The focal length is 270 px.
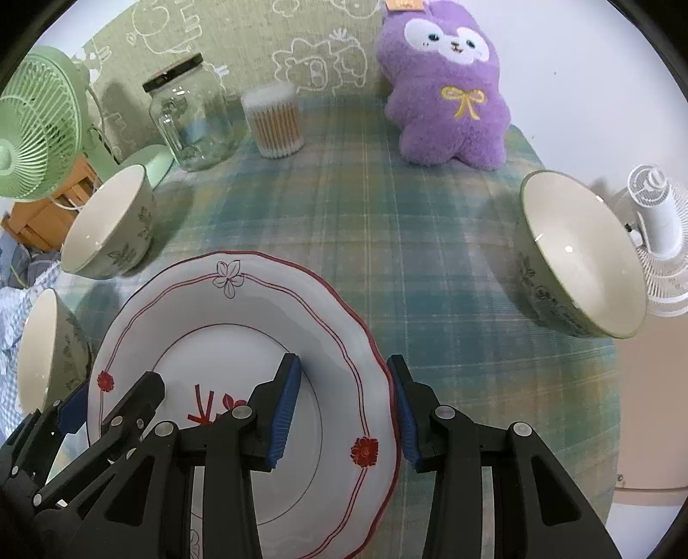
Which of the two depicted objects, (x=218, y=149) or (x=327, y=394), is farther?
(x=218, y=149)

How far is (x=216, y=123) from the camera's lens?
0.222 m

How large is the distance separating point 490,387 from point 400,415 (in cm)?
9.4

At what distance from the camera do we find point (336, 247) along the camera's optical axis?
19.6 centimetres

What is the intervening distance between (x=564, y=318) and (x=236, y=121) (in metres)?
0.434

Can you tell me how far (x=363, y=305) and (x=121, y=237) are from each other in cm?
19.7

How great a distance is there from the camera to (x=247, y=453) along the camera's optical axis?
0.207 ft

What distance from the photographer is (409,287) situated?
17.8 centimetres

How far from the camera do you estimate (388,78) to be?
0.685ft

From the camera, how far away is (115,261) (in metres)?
0.160

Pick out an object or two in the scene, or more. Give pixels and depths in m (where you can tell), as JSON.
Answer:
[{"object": "purple plush toy", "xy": [447, 82], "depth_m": 0.165}, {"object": "small white fan", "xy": [662, 232]}]

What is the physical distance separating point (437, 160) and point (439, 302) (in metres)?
0.146

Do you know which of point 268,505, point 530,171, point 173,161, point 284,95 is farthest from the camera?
point 173,161

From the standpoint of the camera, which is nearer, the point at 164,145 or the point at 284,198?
the point at 284,198

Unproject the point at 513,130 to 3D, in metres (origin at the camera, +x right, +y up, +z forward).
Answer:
(0.244, 0.234, 0.265)

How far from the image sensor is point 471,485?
1.86 inches

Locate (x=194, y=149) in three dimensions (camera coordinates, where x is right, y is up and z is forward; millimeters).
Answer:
(-167, 163, 232)

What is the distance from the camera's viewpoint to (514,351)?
0.151m
